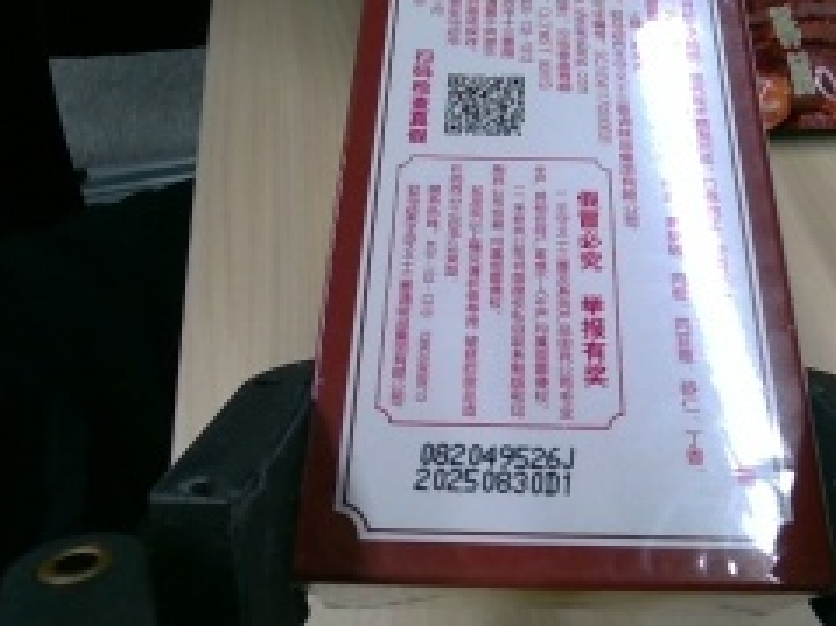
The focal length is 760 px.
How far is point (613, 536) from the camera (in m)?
0.072
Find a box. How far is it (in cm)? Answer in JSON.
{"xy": [561, 435], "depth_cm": 7.6}
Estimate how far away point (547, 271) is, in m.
0.085
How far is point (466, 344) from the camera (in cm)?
8.0
